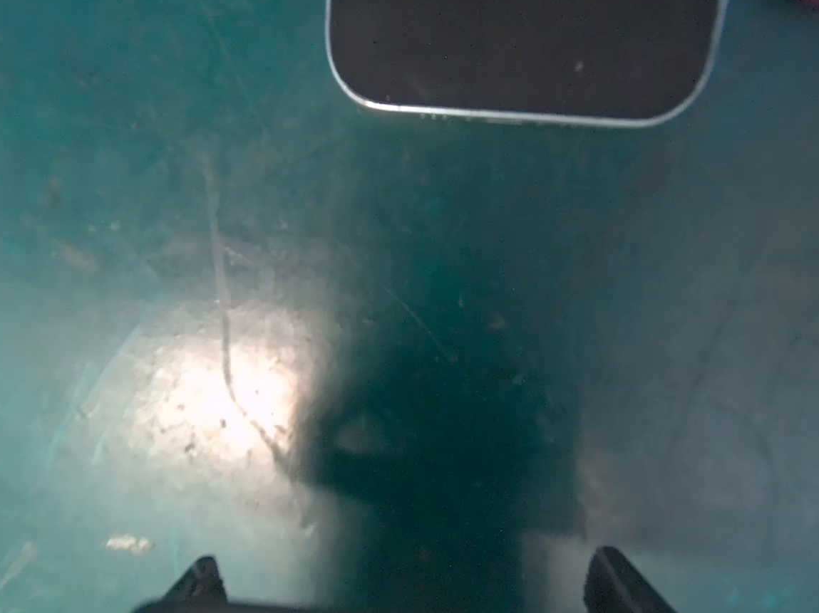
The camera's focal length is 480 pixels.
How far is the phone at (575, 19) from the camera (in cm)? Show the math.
Real size ≈ 7.2 cm
Endpoints: (326, 19), (721, 19)
Size in the image = 721 - 326 = 395 px
Depth = focal length * real size / size in the image = 480 * 7.2 / 395 = 8.7 cm
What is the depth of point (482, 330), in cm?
10.6
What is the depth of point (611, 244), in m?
0.100
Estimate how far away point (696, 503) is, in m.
0.110
